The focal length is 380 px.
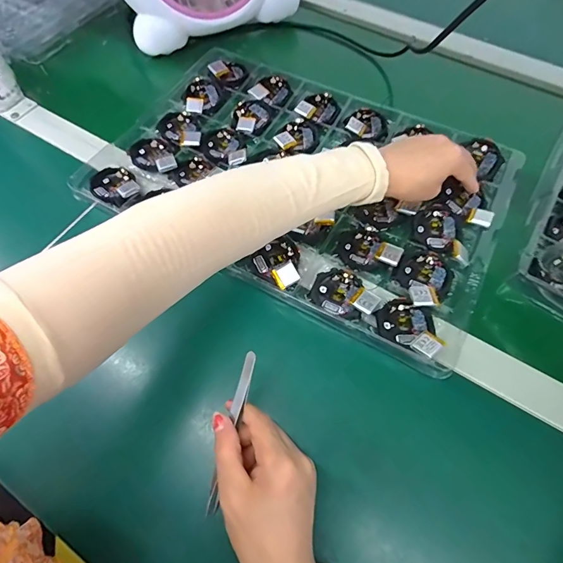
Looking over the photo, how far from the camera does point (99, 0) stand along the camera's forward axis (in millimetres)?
593

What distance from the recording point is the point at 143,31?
53.4cm

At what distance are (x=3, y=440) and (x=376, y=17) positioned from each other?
2.476 feet

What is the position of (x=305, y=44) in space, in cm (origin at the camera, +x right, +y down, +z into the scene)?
(3.8, -37.8, 60.2)

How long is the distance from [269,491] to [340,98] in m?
0.461

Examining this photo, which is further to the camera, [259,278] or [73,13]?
[73,13]

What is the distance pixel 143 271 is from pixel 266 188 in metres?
0.105

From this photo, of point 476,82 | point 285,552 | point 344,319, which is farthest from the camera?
point 476,82

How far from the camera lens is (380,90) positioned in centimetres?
58.9

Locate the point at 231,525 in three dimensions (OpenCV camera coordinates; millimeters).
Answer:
(-33, 162, 251)

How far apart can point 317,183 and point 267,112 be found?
240mm

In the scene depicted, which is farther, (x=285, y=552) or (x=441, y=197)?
(x=441, y=197)

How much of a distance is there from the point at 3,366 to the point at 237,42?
1.939 feet

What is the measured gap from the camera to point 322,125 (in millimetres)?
474

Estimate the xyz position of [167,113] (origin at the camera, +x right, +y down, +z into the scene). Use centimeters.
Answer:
(-14.6, -21.6, 48.6)

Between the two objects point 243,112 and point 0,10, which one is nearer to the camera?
point 243,112

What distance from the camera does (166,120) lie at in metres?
0.485

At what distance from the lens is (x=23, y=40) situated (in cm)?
53.2

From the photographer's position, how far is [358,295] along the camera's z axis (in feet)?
1.147

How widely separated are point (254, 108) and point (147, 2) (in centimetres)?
20.5

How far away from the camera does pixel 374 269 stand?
384mm

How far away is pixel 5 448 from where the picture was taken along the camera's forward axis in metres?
0.384

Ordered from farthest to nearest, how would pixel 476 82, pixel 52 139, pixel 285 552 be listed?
pixel 476 82, pixel 52 139, pixel 285 552
